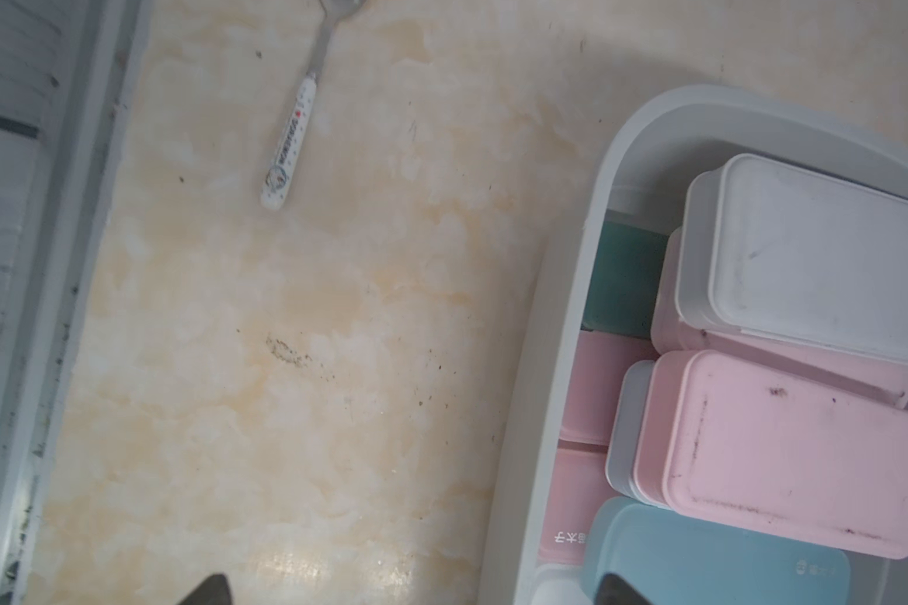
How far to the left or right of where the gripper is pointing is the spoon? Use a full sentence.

Measured sideways from the fingers, the position of the spoon is 7.3 cm left.

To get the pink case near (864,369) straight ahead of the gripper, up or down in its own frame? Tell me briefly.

Move the gripper down.

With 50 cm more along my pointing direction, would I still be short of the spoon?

Nope.

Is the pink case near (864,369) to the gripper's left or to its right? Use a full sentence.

To bring the tool in line with the pink case near (864,369), nudge it right.

